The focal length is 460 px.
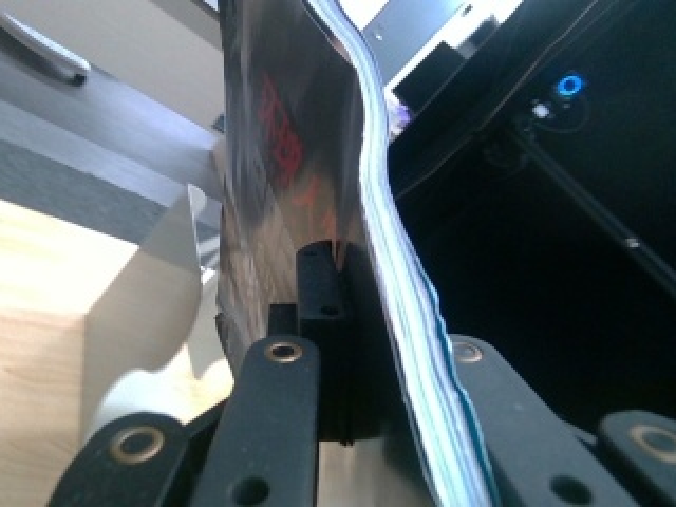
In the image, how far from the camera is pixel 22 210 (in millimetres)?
423

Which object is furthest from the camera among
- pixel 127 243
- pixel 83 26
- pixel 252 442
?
pixel 83 26

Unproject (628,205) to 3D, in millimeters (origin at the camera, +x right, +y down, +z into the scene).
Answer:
(770, -127, 1290)

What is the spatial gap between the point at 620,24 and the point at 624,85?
0.206 metres

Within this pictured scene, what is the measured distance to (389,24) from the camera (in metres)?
2.164

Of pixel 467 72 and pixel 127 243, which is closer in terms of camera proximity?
pixel 127 243

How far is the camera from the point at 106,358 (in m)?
0.345

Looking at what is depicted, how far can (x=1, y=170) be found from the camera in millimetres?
1234

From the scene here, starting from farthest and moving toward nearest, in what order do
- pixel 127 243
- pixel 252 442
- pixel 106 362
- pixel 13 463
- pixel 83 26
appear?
pixel 83 26 → pixel 127 243 → pixel 106 362 → pixel 13 463 → pixel 252 442

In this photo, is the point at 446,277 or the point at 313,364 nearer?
the point at 313,364

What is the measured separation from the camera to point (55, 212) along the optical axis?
1.290 meters

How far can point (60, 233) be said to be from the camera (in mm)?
441

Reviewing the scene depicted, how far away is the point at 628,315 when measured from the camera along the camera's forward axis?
124.3 centimetres

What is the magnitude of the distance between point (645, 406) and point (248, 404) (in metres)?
1.395

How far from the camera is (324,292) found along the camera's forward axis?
86mm

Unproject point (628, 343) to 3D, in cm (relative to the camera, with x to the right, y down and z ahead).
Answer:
(73.5, 22.9, 123.0)

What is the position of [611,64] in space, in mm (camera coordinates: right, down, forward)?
(802, -558, 1420)

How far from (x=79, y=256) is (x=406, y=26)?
83.95 inches

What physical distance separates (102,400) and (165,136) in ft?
6.483

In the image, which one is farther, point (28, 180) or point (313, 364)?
point (28, 180)

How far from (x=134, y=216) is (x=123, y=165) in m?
0.269

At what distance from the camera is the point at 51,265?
40.8 cm

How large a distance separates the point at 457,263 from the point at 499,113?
51.0 cm
